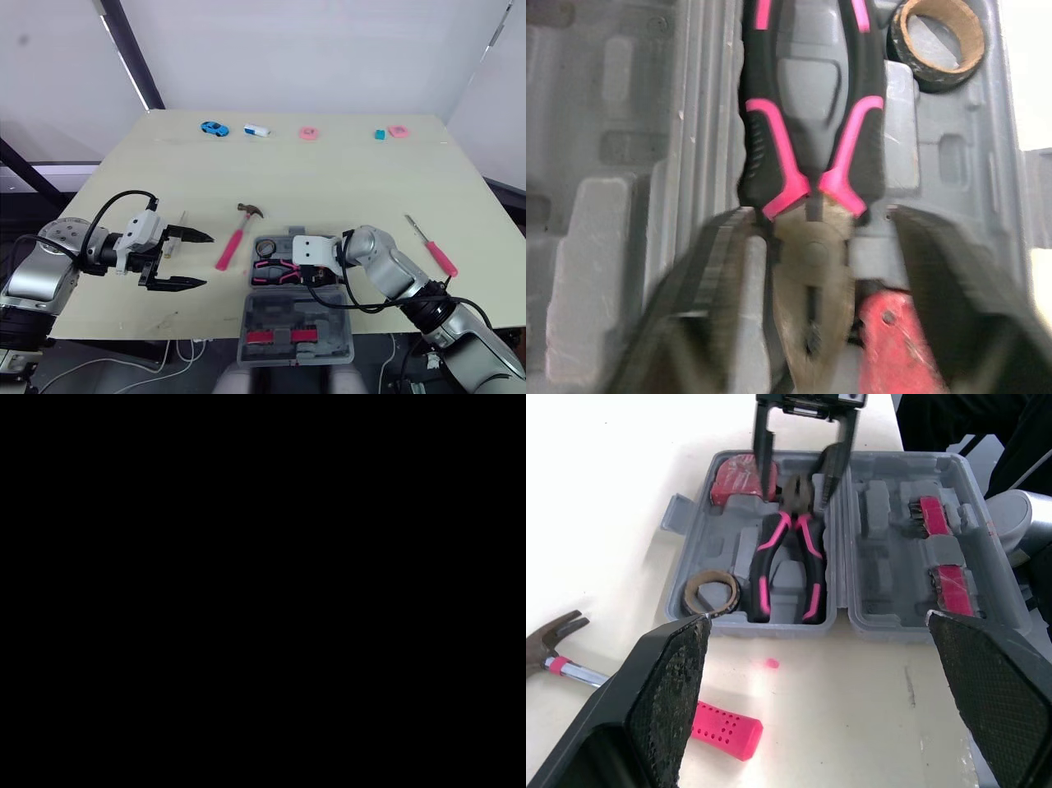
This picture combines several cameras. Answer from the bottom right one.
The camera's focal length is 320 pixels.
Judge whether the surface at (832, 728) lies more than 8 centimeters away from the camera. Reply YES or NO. YES
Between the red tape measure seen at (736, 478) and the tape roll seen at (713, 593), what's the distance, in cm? approx. 12.0 centimeters
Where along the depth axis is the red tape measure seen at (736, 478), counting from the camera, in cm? approx. 29.6 centimeters
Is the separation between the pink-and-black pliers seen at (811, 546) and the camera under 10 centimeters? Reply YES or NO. NO
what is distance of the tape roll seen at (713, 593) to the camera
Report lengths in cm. approx. 23.9 centimeters
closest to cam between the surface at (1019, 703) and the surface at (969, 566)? the surface at (1019, 703)
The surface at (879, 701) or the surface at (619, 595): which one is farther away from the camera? the surface at (619, 595)
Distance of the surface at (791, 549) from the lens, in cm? approx. 26.5 centimeters
